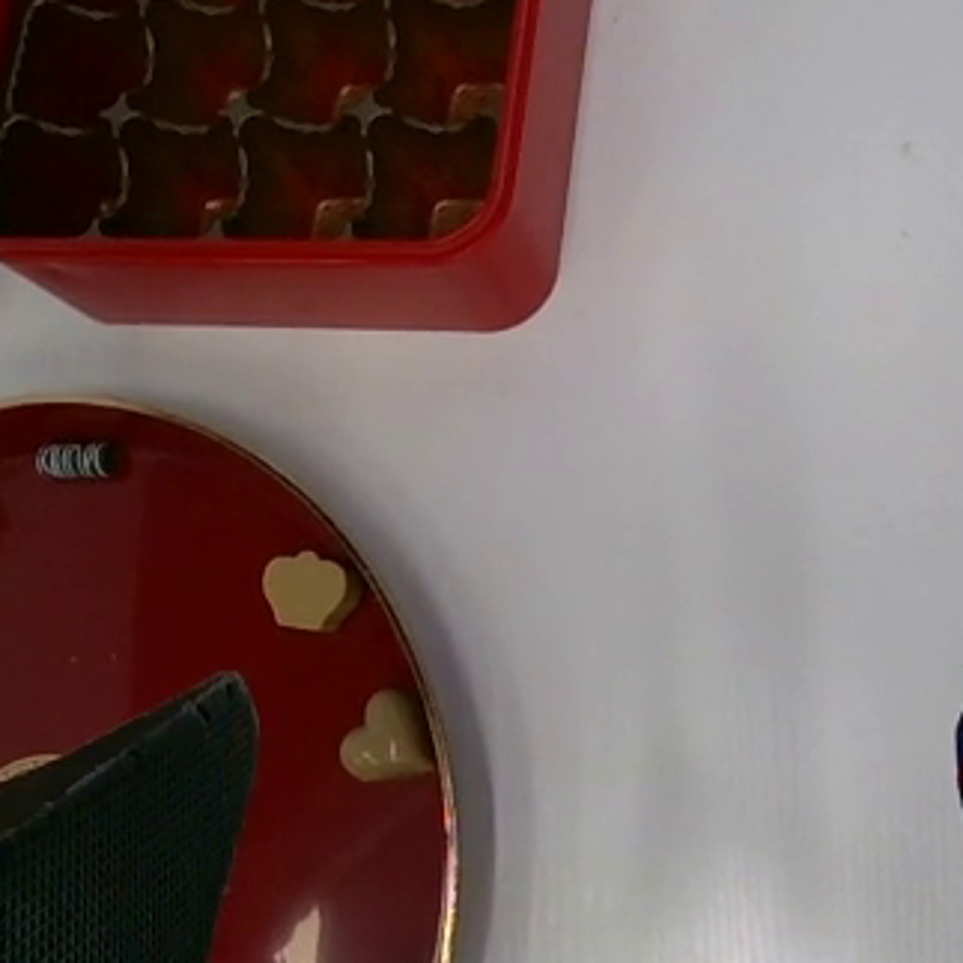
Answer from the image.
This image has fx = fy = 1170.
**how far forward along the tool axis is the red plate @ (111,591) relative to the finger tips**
The red plate @ (111,591) lies ahead of the gripper tips, along the gripper axis, by 16.1 centimetres.

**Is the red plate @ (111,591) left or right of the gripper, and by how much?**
The horizontal offset in the image from the tool tip to the red plate @ (111,591) is 16.9 centimetres to the left.

